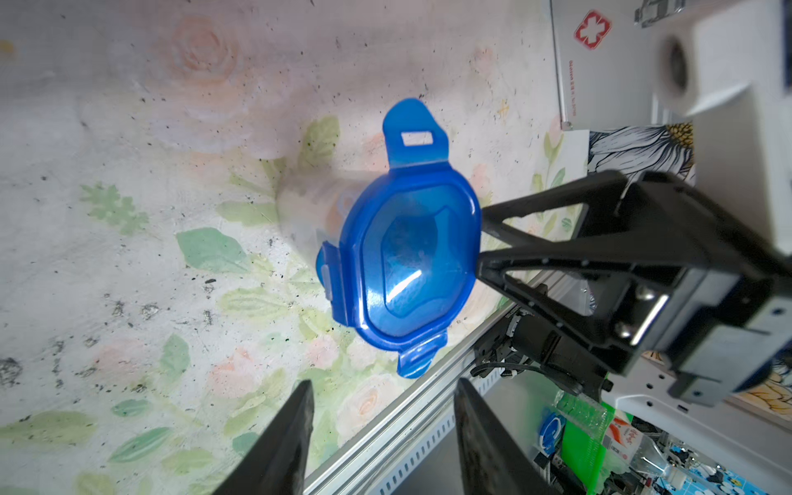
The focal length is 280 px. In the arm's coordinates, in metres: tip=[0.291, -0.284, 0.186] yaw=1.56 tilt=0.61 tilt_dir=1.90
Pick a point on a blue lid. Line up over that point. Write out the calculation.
Blue lid: pixel (397, 272)
Where the gripper would land: (274, 253)
Offset right in the picture ~ 0.027 m
Offset up in the picture ~ 0.026 m (measured in the arm's xy plane; from this camera angle, the point appears below the landing spot)
Picture right, in the arm's axes = (cos(yaw), sin(yaw)) = (cos(1.56), sin(1.56)) = (0.011, 1.000)
Picture up, in the arm's axes = (-sin(yaw), cos(yaw)) = (-1.000, 0.011)
Move = offset right * picture right + offset up * picture up = 0.027 * (0.011, 1.000) + 0.026 * (-1.000, 0.011) = (-0.026, 0.027) m
Goal = tip + move = (0.291, -0.284) + (-0.026, 0.027) = (0.265, -0.257) m
Distance to move = sqrt((-0.026)**2 + 0.027**2) = 0.037 m
Lined up before moving (within 0.02 m)? 0.037 >= 0.02, so no
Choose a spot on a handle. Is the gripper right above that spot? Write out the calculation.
Handle: pixel (408, 153)
Where the gripper would land: (274, 253)
Offset right in the picture ~ 0.034 m
Offset up in the picture ~ 0.075 m
Picture right, in the arm's axes = (cos(yaw), sin(yaw)) = (cos(1.56), sin(1.56)) = (0.011, 1.000)
Picture up, in the arm's axes = (-sin(yaw), cos(yaw)) = (-1.000, 0.011)
Move = offset right * picture right + offset up * picture up = 0.034 * (0.011, 1.000) + 0.075 * (-1.000, 0.011) = (-0.075, 0.035) m
Goal = tip + move = (0.291, -0.284) + (-0.075, 0.035) = (0.216, -0.249) m
Distance to move = sqrt((-0.075)**2 + 0.035**2) = 0.083 m
Lined up (within 0.02 m)? 0.083 >= 0.02, so no
